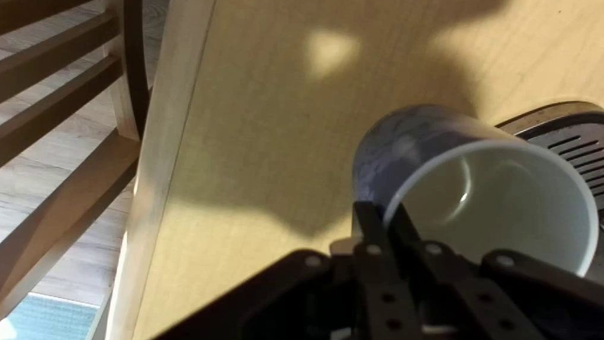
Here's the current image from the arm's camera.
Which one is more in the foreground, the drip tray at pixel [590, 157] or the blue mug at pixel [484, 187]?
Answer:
The blue mug
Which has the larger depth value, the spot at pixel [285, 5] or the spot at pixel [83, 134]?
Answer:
The spot at pixel [83, 134]
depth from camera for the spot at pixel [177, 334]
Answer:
9.1 centimetres
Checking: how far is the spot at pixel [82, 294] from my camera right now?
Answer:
139.3 centimetres
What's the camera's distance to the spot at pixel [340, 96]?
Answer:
27.7 centimetres
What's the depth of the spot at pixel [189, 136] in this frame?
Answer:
28.6 centimetres
